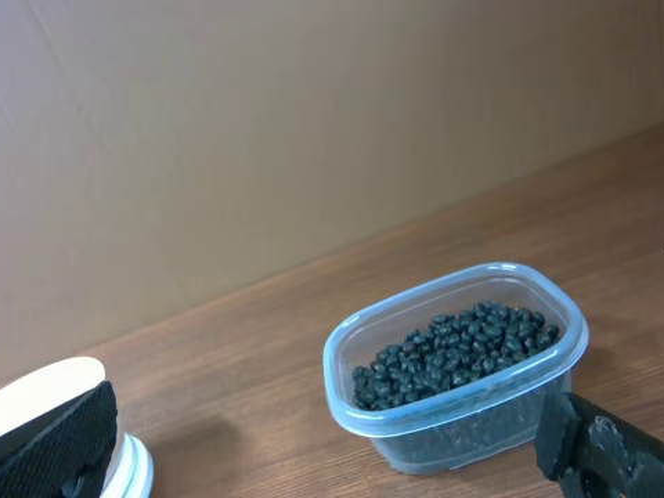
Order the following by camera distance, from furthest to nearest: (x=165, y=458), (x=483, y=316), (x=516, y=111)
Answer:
(x=516, y=111), (x=165, y=458), (x=483, y=316)

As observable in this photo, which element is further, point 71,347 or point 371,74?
point 71,347

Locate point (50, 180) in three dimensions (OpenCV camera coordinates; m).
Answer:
(-0.358, -0.087, 0.567)

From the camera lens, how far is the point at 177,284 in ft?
2.110

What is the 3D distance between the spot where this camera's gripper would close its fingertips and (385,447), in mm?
200

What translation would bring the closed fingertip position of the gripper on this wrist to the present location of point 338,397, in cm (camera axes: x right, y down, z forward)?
(0.3, 5.5, 17.7)

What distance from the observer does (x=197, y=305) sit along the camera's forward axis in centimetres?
65.8

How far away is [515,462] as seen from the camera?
0.893 ft

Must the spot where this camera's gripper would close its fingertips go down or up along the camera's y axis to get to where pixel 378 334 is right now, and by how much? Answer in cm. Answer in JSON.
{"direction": "down", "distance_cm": 3.0}

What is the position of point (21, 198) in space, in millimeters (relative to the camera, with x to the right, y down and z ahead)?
(-399, -65, 573)

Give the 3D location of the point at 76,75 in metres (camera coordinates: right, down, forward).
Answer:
(-0.298, -0.202, 0.519)

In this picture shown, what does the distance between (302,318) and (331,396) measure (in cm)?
24.3

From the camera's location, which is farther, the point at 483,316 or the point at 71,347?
the point at 71,347

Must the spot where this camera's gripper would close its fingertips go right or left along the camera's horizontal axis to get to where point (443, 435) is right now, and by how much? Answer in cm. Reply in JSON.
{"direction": "right", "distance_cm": 6.3}

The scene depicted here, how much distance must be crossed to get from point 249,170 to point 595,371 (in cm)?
44.2

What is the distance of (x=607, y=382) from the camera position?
29.5cm

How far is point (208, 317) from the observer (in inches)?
23.94

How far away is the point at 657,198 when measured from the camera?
0.458 metres

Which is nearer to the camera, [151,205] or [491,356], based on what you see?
[491,356]

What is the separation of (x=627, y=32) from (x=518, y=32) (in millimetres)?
143

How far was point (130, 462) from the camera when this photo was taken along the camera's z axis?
0.354 metres

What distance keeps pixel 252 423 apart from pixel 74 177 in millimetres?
396

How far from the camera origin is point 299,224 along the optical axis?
2.043 ft

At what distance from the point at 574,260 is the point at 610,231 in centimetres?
5.7

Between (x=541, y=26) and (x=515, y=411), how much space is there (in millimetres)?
492

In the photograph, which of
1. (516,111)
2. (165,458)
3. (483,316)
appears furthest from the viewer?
(516,111)

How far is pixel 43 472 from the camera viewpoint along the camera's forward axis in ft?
0.239
